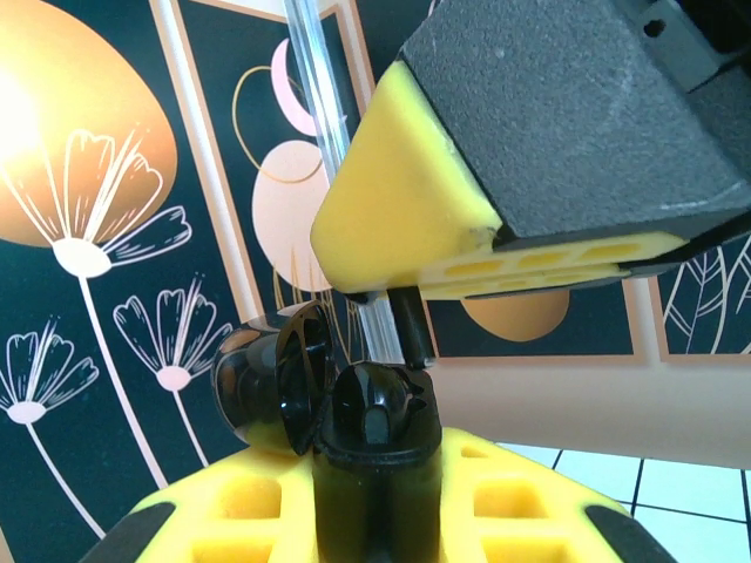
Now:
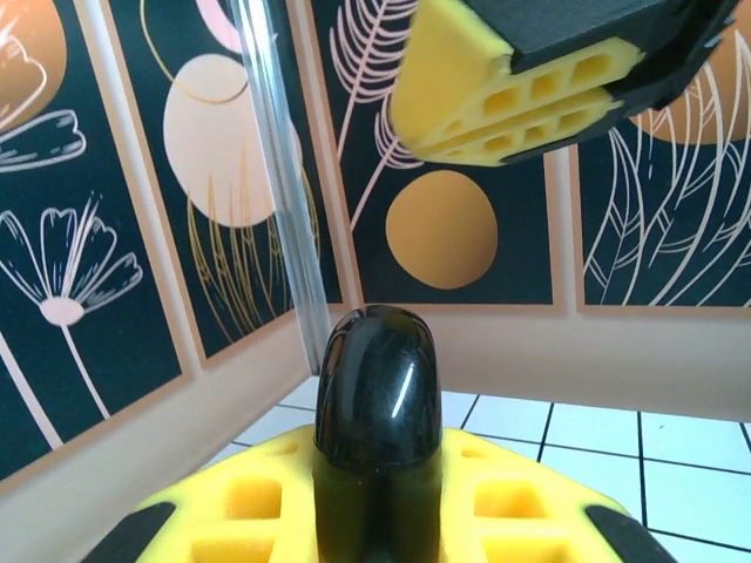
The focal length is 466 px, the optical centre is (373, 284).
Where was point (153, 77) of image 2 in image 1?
[243, 168]
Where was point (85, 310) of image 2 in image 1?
[191, 376]
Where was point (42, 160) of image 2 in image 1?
[158, 250]
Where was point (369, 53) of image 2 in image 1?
hidden
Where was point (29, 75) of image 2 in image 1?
[150, 182]
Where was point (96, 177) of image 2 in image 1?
[199, 259]
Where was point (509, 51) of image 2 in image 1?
moved
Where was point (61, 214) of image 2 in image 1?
[173, 293]
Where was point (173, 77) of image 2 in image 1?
[259, 166]
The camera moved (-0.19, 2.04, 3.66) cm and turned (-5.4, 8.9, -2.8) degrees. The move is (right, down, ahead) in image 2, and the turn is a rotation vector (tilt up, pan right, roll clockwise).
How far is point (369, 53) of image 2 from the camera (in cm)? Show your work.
Same point in image 1: hidden, so can't triangulate
Depth by eye ≈ 66.3 cm
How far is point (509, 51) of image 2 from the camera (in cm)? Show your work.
Same point in image 1: it moved, so can't triangulate
Depth by eye ≈ 10.7 cm
